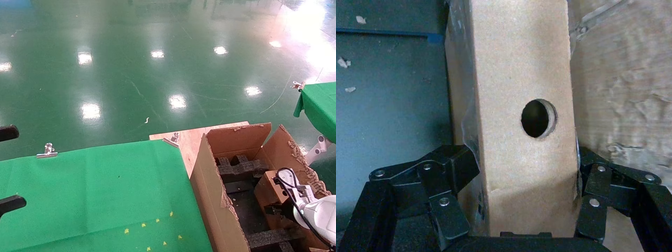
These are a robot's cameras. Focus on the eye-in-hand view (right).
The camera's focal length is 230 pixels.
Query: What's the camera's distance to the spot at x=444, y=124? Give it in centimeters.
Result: 24.1 centimeters
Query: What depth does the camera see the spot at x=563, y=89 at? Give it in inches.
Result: 4.7 inches
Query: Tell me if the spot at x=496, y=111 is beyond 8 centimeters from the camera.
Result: Yep
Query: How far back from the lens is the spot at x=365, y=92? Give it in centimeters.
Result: 21.1 centimeters
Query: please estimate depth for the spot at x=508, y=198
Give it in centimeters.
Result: 11.2 centimeters
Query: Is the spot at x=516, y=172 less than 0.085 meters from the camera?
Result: Nope
